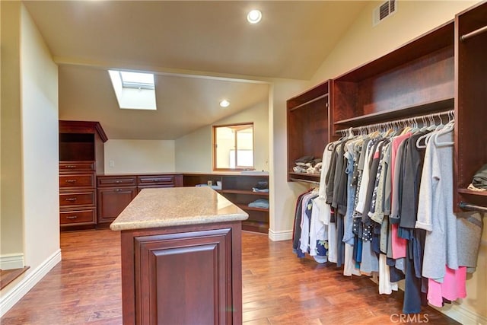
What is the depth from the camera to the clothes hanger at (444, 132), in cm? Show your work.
Edges: (451, 121), (451, 146)
Actual size parallel to the image plane ≈ 14.8 cm
Apparent size = 146 - 121 = 25 px
Focal length ≈ 240 px
Distance from the camera = focal length · actual size / apparent size = 240 · 14.8 / 25 = 142.1 cm
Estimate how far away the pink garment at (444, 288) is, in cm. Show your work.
Edges: (428, 303), (465, 267)
Actual size parallel to the image plane ≈ 31.4 cm
Apparent size = √((465 - 428)² + (303 - 267)²) = 52 px
Distance from the camera = focal length · actual size / apparent size = 240 · 31.4 / 52 = 144.9 cm
